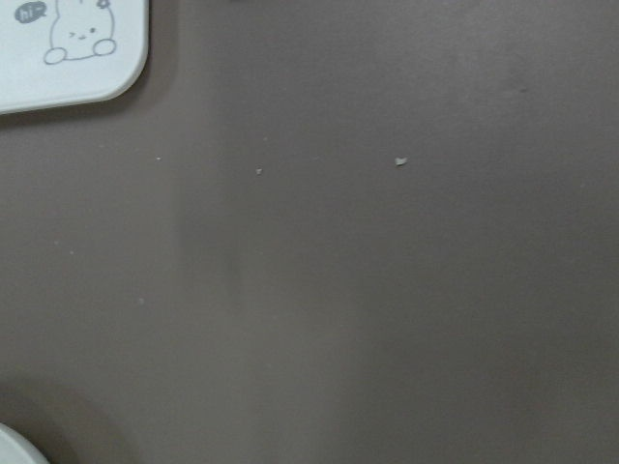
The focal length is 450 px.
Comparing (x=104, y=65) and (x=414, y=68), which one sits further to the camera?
(x=104, y=65)

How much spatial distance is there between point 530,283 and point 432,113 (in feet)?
0.349

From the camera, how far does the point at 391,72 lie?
26.0 cm

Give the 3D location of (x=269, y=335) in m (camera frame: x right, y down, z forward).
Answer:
(-0.024, 0.062, 0.265)

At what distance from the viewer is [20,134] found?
31.7 centimetres

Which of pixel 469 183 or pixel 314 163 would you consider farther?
pixel 314 163

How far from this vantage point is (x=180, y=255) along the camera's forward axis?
28.1cm

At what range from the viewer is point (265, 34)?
280mm

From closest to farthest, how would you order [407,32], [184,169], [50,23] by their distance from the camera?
1. [407,32]
2. [184,169]
3. [50,23]

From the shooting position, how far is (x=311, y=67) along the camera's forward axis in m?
0.271

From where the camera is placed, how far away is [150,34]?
0.298m

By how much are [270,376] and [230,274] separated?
0.214ft

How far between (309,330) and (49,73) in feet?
0.805

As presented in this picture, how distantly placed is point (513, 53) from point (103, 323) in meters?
0.297

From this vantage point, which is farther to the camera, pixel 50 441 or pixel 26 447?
pixel 50 441

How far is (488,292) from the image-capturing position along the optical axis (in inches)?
9.40

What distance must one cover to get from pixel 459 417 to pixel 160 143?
24.2cm

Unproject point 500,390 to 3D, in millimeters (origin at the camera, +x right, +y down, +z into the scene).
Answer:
(99, 84, 234)

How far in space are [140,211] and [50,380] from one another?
130 millimetres

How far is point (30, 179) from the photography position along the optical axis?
1.026 feet

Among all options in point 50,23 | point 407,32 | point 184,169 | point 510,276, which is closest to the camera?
point 510,276

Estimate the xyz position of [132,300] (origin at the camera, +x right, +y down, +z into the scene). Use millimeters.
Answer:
(-114, 45, 288)

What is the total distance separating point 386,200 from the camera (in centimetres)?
25.4
